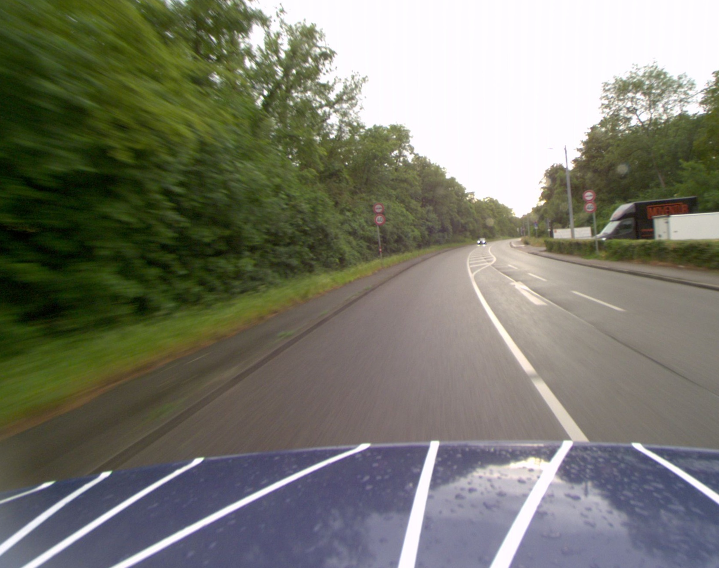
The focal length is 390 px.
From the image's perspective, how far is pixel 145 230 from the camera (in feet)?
28.2

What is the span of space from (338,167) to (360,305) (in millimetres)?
18944

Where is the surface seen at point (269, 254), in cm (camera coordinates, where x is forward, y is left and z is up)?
(1345, 274, 100)

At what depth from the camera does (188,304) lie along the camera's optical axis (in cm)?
994

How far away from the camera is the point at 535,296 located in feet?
33.9

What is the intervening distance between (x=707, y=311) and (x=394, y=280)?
37.4 feet

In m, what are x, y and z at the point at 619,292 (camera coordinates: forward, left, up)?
(9.81, -7.22, -0.28)

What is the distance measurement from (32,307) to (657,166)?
4559 centimetres

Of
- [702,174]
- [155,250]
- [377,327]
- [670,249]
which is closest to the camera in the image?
[377,327]

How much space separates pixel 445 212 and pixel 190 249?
5632 centimetres

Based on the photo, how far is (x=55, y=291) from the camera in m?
6.93

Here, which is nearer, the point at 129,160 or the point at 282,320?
the point at 129,160

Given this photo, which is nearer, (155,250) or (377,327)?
(377,327)

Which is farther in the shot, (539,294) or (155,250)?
(539,294)

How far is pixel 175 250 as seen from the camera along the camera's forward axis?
9.65 metres

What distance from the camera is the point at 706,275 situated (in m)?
10.3

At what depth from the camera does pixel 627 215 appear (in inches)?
812

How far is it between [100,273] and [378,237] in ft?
65.7

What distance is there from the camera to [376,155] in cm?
3285

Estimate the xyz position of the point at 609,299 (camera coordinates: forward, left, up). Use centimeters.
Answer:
(899, -630, -42)

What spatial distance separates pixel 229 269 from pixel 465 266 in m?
14.7

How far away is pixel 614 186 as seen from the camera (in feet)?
140

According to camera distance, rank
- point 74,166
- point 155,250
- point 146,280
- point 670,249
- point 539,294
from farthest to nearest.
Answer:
point 670,249 → point 539,294 → point 155,250 → point 146,280 → point 74,166
